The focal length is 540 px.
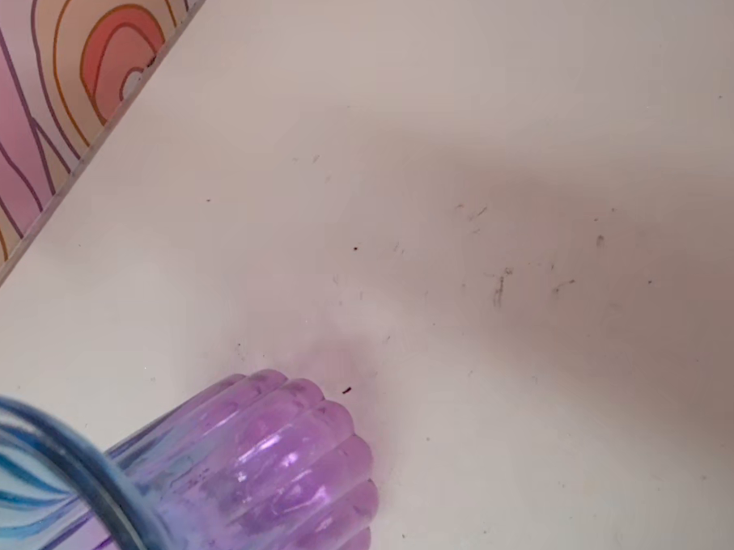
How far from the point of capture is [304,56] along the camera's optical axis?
41.7 centimetres

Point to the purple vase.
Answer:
(284, 490)

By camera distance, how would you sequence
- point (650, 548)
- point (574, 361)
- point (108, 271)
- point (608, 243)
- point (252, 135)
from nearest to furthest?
1. point (650, 548)
2. point (574, 361)
3. point (608, 243)
4. point (108, 271)
5. point (252, 135)

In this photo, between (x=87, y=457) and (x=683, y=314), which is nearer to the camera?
(x=87, y=457)

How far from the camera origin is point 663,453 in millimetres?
291

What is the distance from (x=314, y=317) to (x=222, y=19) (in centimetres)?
26.2

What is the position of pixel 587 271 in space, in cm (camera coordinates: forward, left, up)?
(32.9, -10.5, 0.0)

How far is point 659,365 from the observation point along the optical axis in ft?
1.009

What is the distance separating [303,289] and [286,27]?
0.208m

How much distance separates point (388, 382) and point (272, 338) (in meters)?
0.071

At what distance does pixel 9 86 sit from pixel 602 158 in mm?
408

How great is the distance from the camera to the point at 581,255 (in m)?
0.334

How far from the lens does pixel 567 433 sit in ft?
0.973

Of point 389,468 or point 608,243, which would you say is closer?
point 389,468

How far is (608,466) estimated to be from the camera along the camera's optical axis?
0.290 m

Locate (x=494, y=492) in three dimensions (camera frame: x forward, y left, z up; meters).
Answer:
(0.287, -0.057, -0.099)

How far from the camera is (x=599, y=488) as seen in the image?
11.26 inches

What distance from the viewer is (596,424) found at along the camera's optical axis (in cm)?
29.8
